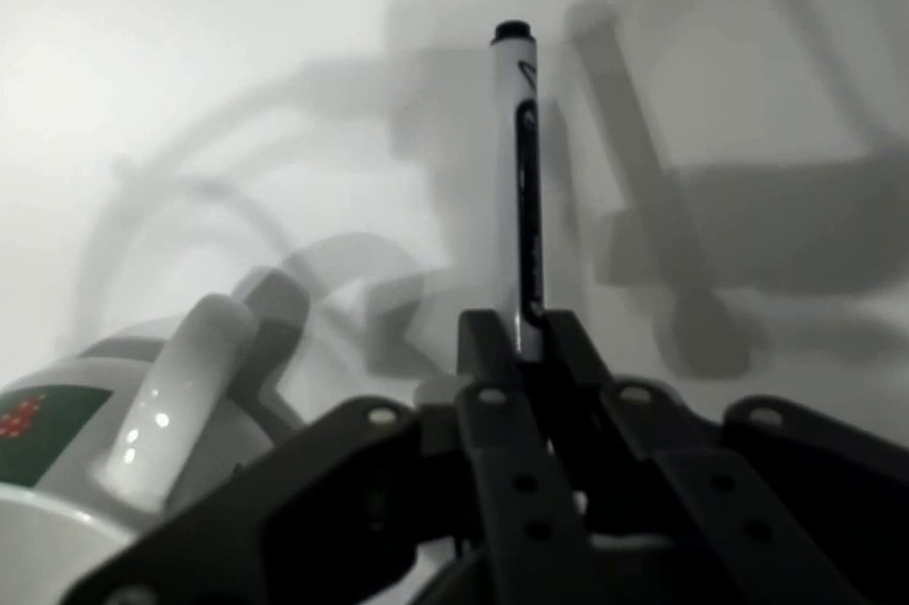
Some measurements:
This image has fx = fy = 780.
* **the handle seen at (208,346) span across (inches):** 0.7
